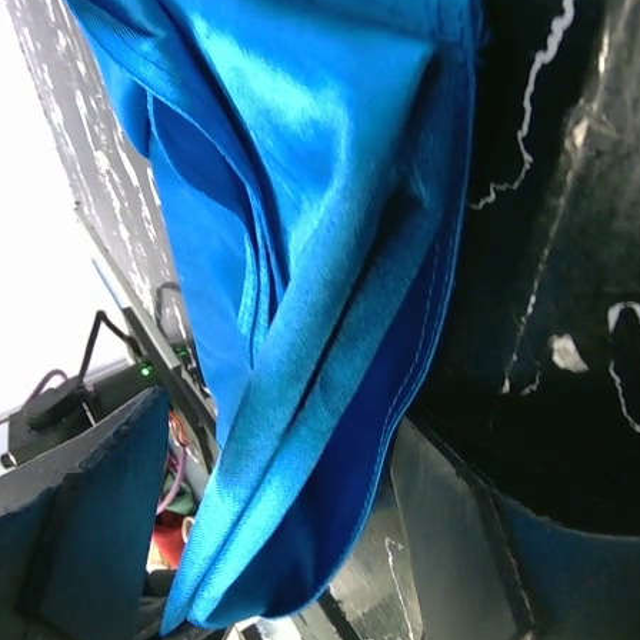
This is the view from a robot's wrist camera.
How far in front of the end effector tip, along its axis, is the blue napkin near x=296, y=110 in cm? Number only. 1.5
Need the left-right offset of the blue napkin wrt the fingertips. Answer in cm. 0.5 right
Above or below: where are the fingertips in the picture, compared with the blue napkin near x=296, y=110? below
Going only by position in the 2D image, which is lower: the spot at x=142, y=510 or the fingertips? the spot at x=142, y=510
